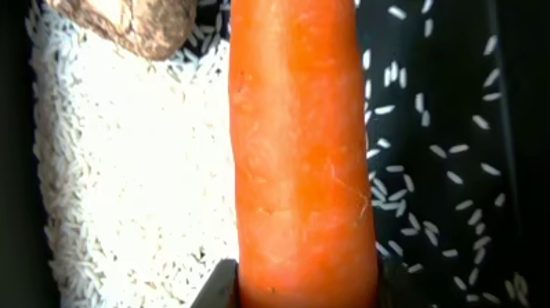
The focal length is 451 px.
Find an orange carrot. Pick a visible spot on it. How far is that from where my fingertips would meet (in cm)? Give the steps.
Where the fingertips would meet: at (311, 284), depth ~ 9.5 cm
Orange carrot: at (301, 112), depth ~ 7.5 cm
Forward = object depth - fingertip depth = 7.5 - 9.5 = -2.0 cm
Right of the fingertips ~ -0.1 cm
Down from the fingertips ~ -3.6 cm
Straight-line distance = sqrt(forward**2 + right**2 + down**2) = sqrt((-2.0)**2 + (-0.1)**2 + (-3.6)**2) = 4.1 cm
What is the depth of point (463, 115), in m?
0.152
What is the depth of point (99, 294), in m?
0.157
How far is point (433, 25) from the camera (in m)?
0.150
